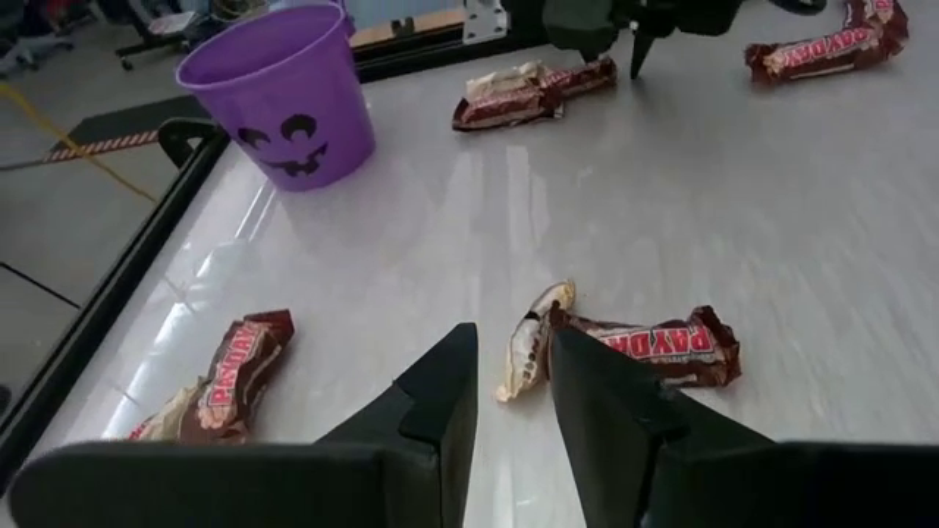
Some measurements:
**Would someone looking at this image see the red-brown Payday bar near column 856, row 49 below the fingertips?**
No

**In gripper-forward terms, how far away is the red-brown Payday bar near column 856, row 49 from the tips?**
29.8cm

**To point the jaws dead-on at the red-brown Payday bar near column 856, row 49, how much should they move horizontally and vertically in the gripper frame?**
Right: 28.0cm, up: 9.1cm

